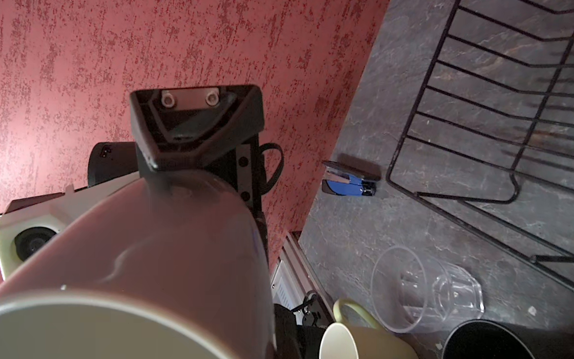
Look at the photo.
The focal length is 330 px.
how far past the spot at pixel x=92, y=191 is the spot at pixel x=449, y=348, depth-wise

approx. 4.4 inches

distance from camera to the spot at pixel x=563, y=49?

approx. 14.0 inches

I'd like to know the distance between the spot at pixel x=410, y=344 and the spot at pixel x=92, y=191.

approx. 16.8 inches

